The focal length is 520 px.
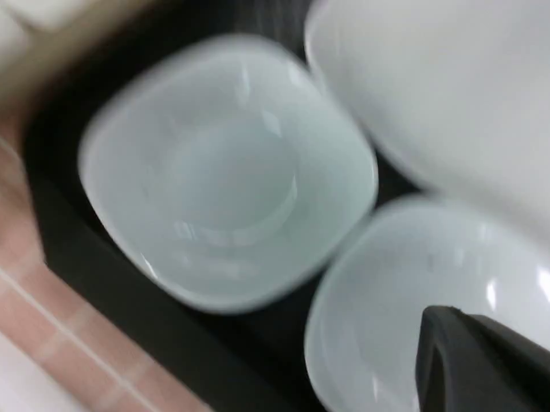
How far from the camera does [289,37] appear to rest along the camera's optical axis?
28.4cm

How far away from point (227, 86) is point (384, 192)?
0.327 ft

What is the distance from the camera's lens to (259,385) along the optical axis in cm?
23.3

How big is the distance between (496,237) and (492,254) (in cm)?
1.0

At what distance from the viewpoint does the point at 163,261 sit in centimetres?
23.9

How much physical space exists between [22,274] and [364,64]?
20.6 cm

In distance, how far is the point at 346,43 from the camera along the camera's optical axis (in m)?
0.285

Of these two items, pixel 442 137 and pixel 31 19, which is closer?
pixel 31 19

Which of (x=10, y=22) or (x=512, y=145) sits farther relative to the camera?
(x=512, y=145)

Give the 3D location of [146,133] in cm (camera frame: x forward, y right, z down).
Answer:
(25.6, -6.4, -3.6)

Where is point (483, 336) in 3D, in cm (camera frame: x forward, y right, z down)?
(10.2, 4.1, 2.5)

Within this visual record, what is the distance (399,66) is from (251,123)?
0.298ft

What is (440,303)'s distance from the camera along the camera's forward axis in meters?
0.274

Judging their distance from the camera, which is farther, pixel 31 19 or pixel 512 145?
pixel 512 145

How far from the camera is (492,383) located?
0.086 meters

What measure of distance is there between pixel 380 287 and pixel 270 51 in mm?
132

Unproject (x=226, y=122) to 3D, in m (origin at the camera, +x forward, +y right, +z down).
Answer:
(0.267, -0.025, -0.043)

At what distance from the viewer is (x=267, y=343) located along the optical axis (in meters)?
0.260

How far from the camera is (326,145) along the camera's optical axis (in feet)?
0.860

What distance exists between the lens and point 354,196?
0.841ft

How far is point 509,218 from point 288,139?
0.129m
